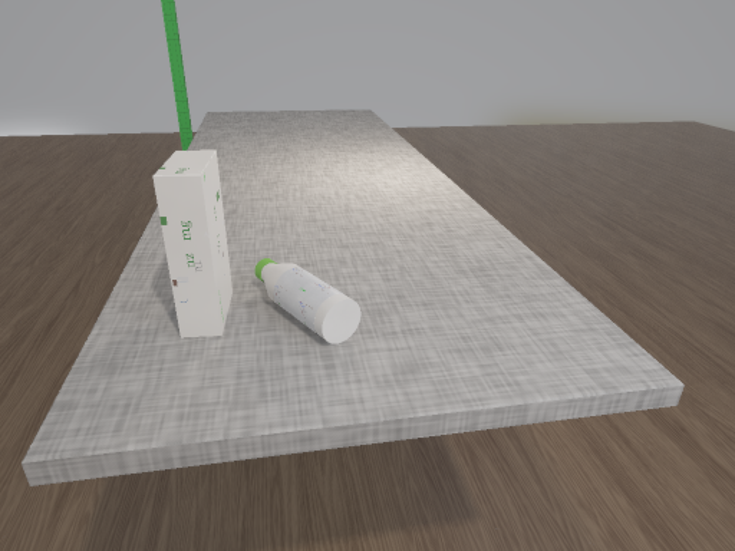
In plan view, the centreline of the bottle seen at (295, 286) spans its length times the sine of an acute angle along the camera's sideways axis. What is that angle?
40°

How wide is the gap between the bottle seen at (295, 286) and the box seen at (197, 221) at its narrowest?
30 mm

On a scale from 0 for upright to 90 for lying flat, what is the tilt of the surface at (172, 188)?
0°

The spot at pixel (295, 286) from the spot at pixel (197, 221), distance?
131 mm

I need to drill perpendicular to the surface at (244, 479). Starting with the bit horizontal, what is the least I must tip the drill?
90°

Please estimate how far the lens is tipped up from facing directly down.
63°

